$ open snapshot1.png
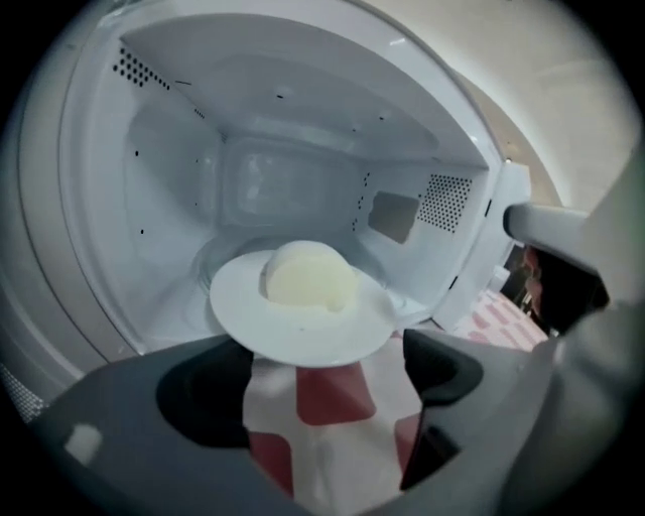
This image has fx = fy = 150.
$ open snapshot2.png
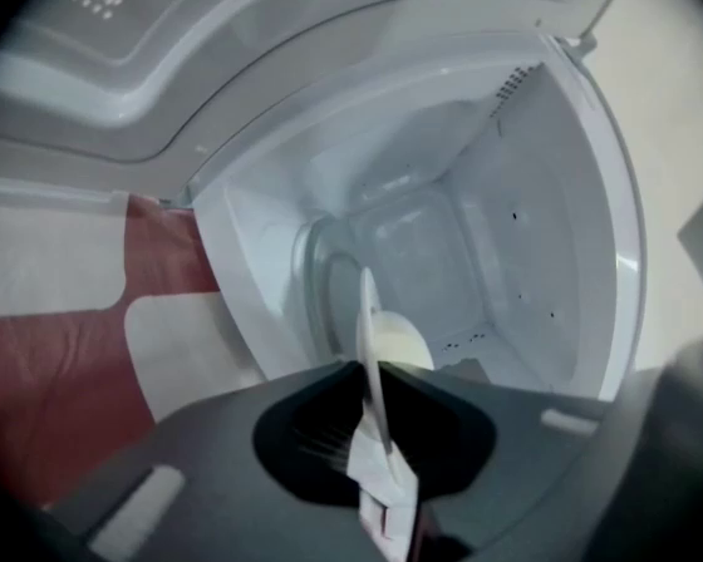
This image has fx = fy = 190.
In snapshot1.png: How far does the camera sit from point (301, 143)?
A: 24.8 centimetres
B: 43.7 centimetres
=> A
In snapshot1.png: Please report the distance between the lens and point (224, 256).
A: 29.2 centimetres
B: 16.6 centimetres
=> B
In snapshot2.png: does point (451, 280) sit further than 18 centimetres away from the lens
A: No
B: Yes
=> B
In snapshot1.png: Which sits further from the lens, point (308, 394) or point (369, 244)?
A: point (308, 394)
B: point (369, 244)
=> B
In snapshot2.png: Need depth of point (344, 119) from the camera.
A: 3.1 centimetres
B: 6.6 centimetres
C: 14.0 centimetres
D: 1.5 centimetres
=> B
